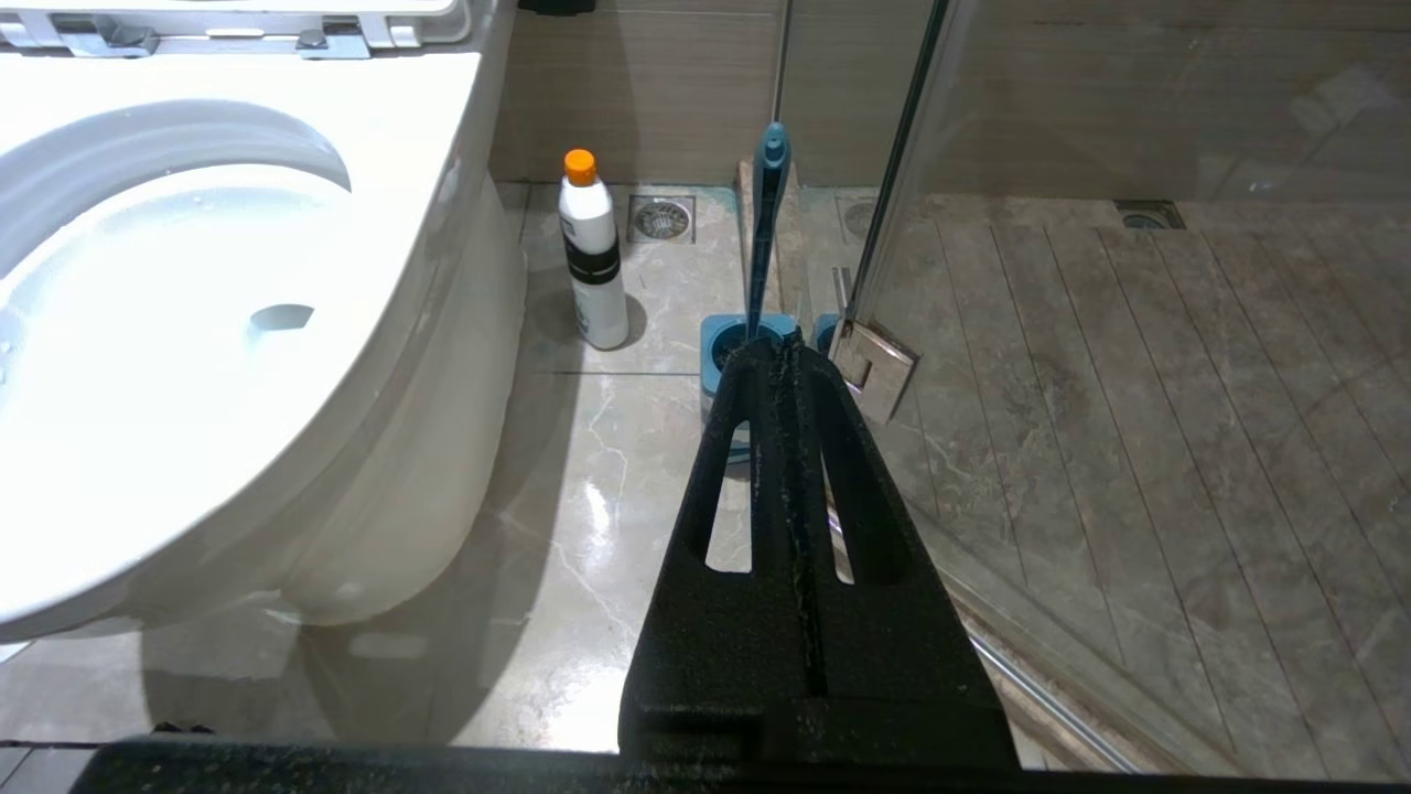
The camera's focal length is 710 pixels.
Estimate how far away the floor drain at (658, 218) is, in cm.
109.5
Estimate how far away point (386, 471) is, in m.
0.650
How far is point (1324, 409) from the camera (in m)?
0.359
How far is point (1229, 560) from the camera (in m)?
0.467
